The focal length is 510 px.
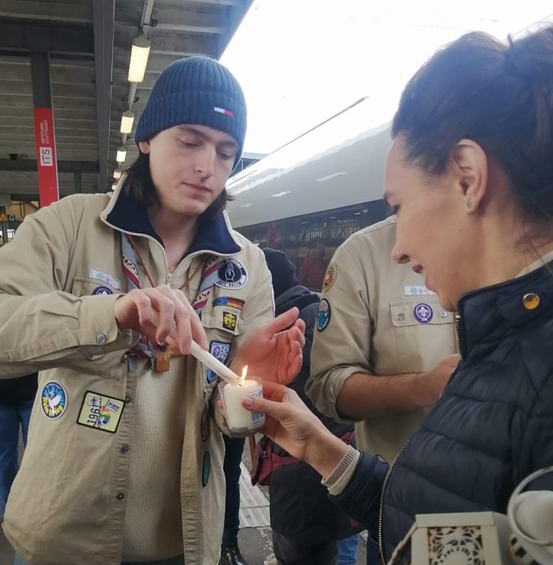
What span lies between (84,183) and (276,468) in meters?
20.1

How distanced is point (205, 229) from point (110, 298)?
502 mm

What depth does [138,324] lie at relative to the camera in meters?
1.18

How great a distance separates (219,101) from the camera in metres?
1.57

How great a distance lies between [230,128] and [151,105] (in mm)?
264

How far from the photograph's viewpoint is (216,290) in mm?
1539

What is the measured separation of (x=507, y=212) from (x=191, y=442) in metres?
0.99

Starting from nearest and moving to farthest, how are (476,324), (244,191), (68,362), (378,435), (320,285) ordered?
1. (476,324)
2. (68,362)
3. (378,435)
4. (320,285)
5. (244,191)

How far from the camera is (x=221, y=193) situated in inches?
67.8

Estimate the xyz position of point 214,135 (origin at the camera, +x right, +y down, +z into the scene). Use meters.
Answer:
(-0.19, -0.46, 1.57)

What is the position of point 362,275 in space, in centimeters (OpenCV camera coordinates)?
(30, -2, 175)

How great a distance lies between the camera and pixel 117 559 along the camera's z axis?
1.31 meters

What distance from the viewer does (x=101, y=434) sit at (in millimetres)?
1305

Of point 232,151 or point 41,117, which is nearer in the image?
point 232,151

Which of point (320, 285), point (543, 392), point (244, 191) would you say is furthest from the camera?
point (244, 191)

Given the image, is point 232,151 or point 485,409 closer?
point 485,409

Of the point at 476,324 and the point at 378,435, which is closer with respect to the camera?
the point at 476,324

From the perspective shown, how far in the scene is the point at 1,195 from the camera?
21812 millimetres

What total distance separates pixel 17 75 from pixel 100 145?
11.5ft

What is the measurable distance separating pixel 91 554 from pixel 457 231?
1195 mm

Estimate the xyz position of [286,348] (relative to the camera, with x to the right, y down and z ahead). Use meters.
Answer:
(0.03, 0.19, 1.46)

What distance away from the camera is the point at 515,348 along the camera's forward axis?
780 mm

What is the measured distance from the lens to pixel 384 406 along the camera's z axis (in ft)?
5.22
